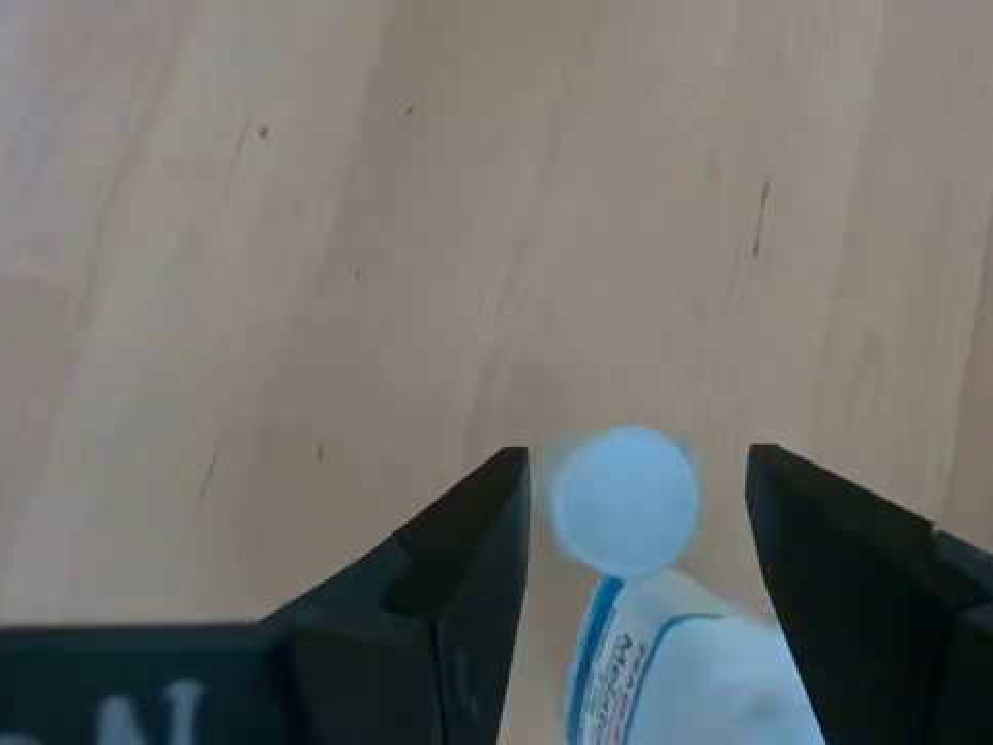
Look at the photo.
Query: left/right + up/down from the gripper axis to the white cap
Tell me briefly.
Result: Approximately 2 mm to the left and 5 mm down.
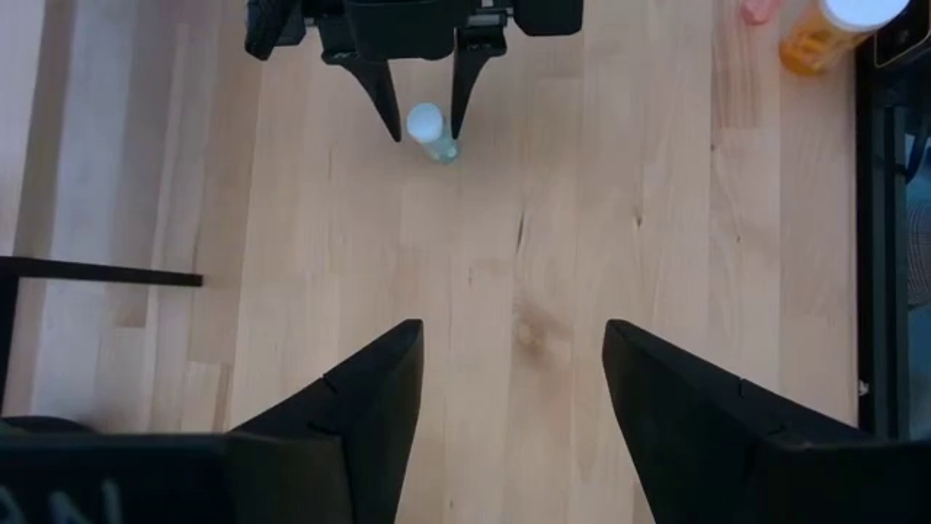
Query: left/right + up/down from the gripper axis to the white bottle
Tell me briefly.
Result: Approximately 39 mm to the left and 33 mm up.
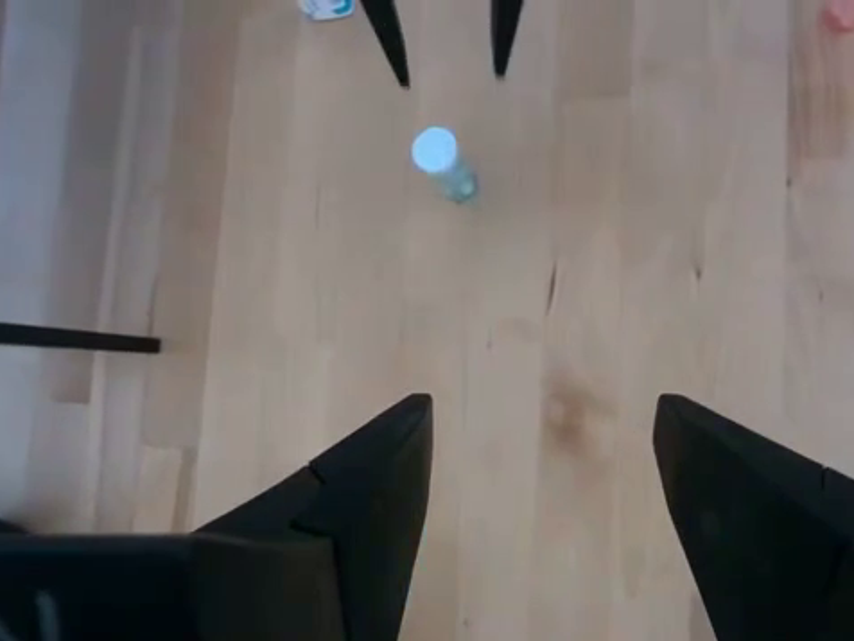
Query: left/right + up/down from the gripper axis to the white bottle at column 438, row 160
Tell me briefly.
Result: Approximately 39 mm to the left and 33 mm up.
